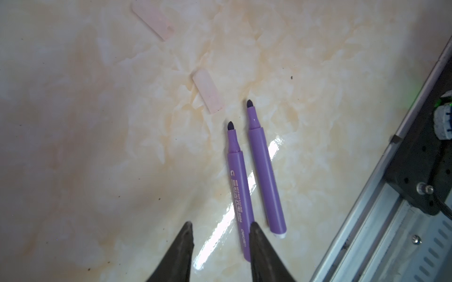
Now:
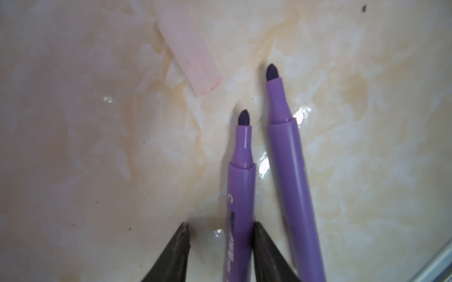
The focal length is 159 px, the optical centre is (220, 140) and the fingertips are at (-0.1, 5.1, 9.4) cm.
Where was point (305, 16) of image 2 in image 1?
[265, 78]
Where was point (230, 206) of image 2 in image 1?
[233, 178]
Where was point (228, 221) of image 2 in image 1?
[232, 188]
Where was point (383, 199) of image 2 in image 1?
[314, 178]
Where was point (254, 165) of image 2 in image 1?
[242, 152]
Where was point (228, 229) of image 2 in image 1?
[233, 192]
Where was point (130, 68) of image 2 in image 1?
[173, 96]
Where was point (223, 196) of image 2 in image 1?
[224, 174]
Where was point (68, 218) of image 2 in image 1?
[116, 190]
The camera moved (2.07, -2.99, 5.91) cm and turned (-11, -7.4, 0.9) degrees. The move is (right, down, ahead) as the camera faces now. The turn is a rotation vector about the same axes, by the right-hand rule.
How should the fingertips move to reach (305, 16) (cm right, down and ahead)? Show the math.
Same point in image 1: (265, 78)
Lens distortion: small
With the camera's turn undone = (265, 78) rotated by (11, 7.4, -0.9) degrees = (293, 34)
Parallax in y = 34 − 16 = 18 px
Pixels from centre = 34 − 140 = -106 px
Depth = (focal length × move down − pixels from centre × move ahead) / parallax = (159 × (-2.99) − (-106) × 5.91) / 18 = (-475.41 − (-626.46)) / 18 = 151.05 / 18 = 8.4 cm
Right of the camera ≈ 4.5 cm
Down from the camera ≈ -6.2 cm
Offset = (right, down, depth) − fingertips = (4.5, -6.2, 8.4) − (-0.1, 5.1, 9.4) = (4.6, -11.3, -1.0) cm
Between the fingers? no
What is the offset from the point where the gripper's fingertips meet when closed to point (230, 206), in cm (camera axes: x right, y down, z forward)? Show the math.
Same point in image 1: (233, 178)
Lens distortion: small
With the camera's turn undone = (233, 178) rotated by (11, 7.4, -0.9) degrees = (254, 147)
Parallax in y = 147 − 206 = -59 px
Pixels from centre = 147 − 140 = 7 px
Depth = (focal length × move down − pixels from centre × move ahead) / parallax = (159 × (-2.99) − 7 × 5.91) / (-59) = (-475.41 − 41.37) / (-59) = -516.78 / (-59) = 8.8 cm
Right of the camera ≈ 0.6 cm
Down from the camera ≈ 3.4 cm
Offset = (right, down, depth) − fingertips = (0.6, 3.4, 8.8) − (-0.1, 5.1, 9.4) = (0.7, -1.7, -0.6) cm
Between the fingers? no
